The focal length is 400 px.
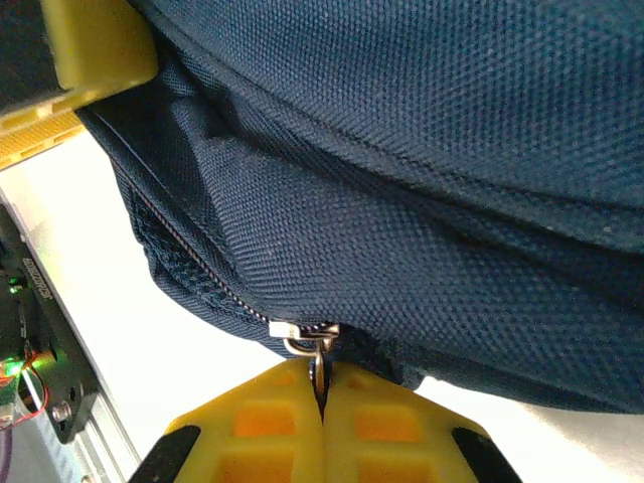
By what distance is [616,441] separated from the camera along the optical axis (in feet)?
0.291

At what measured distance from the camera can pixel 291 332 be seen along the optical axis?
0.077m

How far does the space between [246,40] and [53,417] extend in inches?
12.57

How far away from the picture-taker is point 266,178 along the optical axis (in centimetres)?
7.5

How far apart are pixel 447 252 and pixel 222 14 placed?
2.36 inches

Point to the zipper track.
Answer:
(193, 255)

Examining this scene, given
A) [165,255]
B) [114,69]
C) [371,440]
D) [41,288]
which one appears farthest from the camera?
[41,288]

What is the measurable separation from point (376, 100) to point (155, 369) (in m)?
0.194

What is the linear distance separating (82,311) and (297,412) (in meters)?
0.240

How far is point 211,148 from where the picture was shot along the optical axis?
0.085 m

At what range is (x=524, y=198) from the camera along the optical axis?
5.7cm

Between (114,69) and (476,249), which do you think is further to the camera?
(114,69)

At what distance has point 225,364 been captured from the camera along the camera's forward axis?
17.0cm

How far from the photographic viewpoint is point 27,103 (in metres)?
0.079

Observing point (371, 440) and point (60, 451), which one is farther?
point (60, 451)

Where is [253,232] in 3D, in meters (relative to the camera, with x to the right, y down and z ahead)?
(-0.013, -0.002, 0.076)

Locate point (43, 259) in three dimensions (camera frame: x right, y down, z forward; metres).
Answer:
(-0.202, 0.013, 0.286)

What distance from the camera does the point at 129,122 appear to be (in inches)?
3.96
